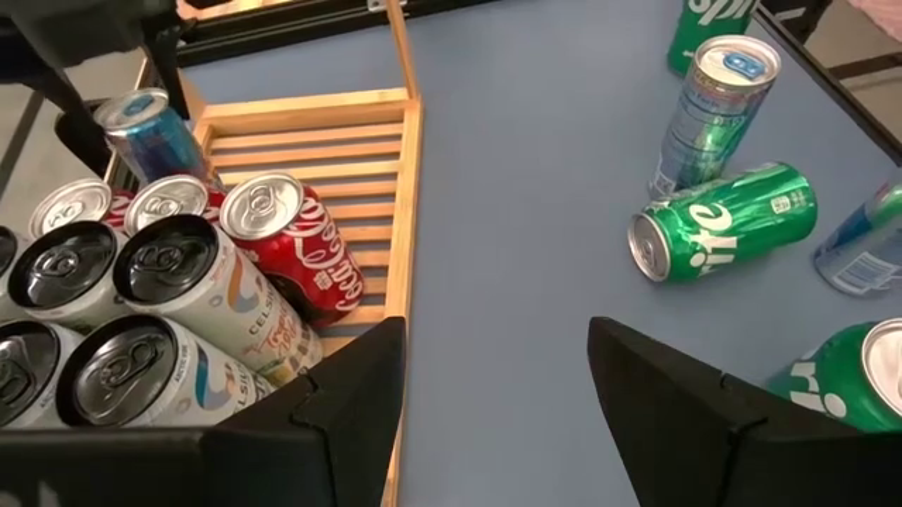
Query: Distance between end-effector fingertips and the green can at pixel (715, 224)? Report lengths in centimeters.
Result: I estimate 27.7 cm.
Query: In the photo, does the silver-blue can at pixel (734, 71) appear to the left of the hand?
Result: Nope.
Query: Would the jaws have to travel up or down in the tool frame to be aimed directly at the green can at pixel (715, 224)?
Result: Move the gripper down.
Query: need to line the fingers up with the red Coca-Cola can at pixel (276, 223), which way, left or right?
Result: Left.
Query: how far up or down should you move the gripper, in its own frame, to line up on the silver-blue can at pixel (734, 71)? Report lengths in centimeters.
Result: It's 7.0 cm up in the gripper's frame.
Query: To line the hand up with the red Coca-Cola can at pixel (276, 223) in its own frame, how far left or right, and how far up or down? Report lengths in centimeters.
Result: You'd move 12.3 cm left and 2.2 cm down.
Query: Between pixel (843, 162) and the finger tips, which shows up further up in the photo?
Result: Pixel (843, 162) is further up in the photo.
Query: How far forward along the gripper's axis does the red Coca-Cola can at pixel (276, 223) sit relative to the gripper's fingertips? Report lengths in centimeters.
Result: The red Coca-Cola can at pixel (276, 223): 17.9 cm.
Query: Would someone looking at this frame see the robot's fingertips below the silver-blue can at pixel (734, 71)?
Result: Yep.
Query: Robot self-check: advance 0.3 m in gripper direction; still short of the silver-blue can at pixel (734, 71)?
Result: Nope.
